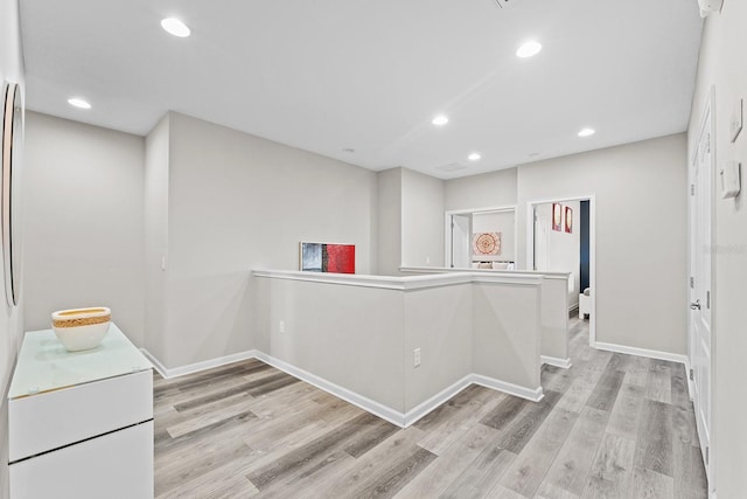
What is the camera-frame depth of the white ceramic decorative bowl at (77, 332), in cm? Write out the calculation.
Edge pixels: (51, 323), (110, 323)
Physical span across the view ≈ 28.0 cm
Apparent span = 110 − 51 = 59 px
Focal length ≈ 340 px
Depth = focal length × physical span ÷ apparent span = 340 × 28.0 ÷ 59 = 161.4 cm
